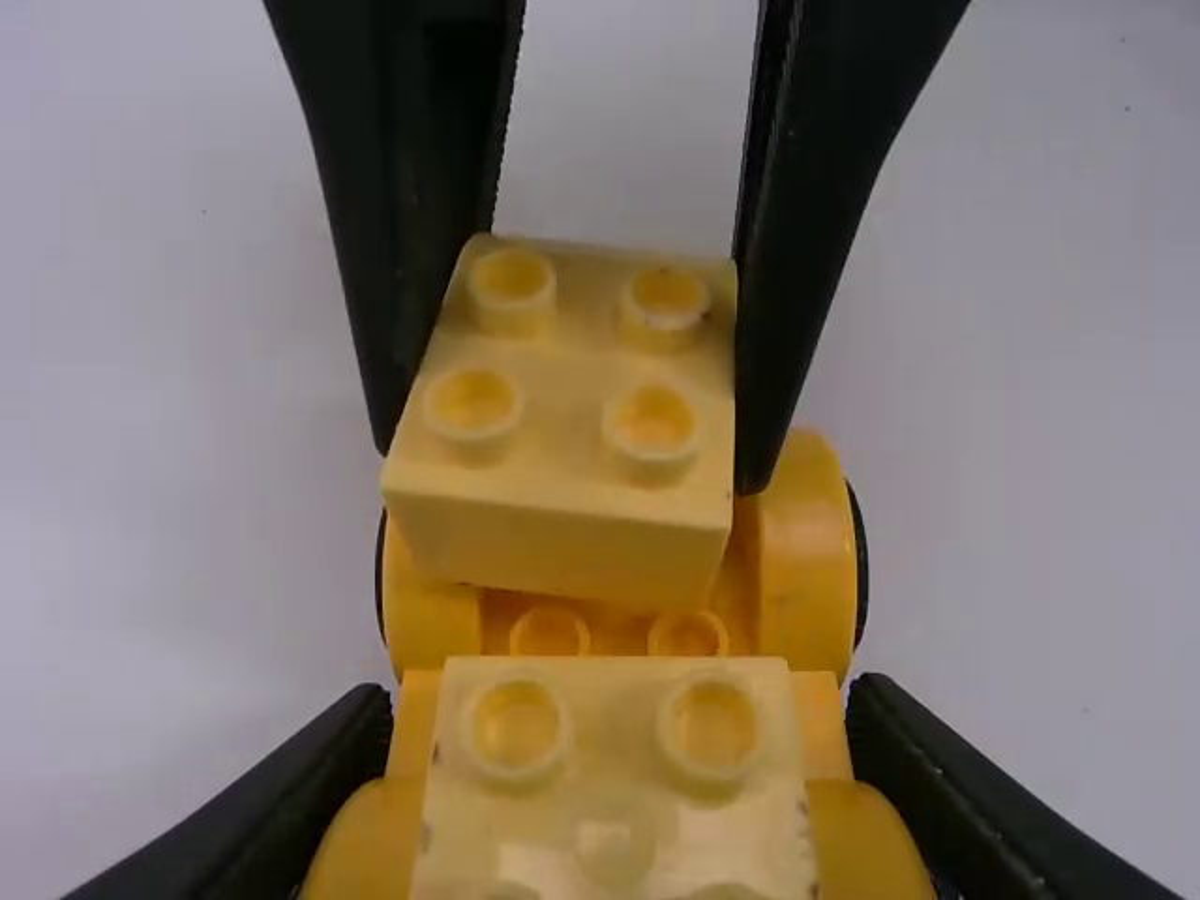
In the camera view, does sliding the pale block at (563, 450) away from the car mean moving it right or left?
left

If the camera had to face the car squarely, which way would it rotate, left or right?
right

